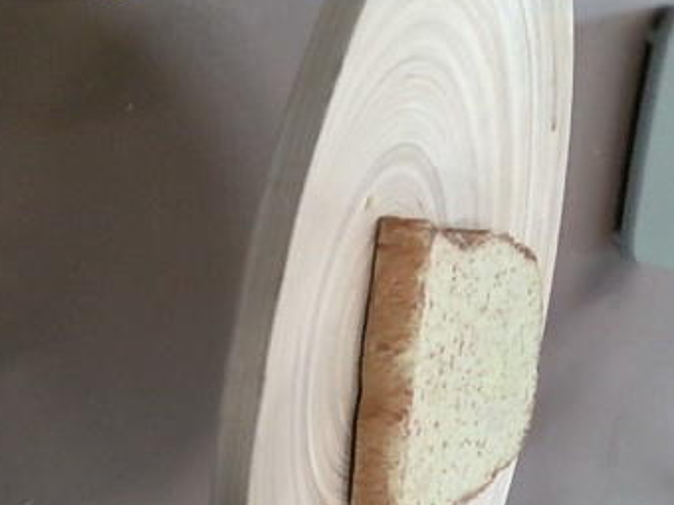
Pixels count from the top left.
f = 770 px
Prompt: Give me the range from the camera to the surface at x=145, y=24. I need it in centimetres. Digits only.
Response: 33.2

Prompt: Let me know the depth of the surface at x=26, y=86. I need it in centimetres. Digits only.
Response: 29.5

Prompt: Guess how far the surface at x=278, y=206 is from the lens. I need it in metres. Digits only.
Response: 0.134

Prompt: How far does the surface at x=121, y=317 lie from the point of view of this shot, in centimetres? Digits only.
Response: 34.9

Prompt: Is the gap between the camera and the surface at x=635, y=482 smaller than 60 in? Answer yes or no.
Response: Yes

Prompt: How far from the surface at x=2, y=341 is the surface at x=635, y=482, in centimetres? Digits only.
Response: 99.6

